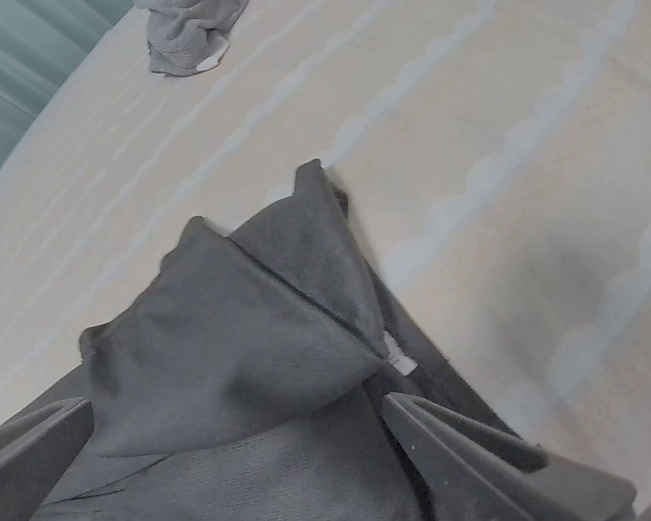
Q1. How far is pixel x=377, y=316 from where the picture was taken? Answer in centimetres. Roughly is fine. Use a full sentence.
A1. In this image, the depth of pixel x=377, y=316 is roughly 13 centimeters.

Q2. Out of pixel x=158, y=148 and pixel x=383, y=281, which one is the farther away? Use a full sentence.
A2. From the camera's viewpoint, the farther of pixel x=158, y=148 and pixel x=383, y=281 is pixel x=158, y=148.

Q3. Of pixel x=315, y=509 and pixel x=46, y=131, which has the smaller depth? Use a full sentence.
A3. Between pixel x=315, y=509 and pixel x=46, y=131, the lens is nearest to pixel x=315, y=509.

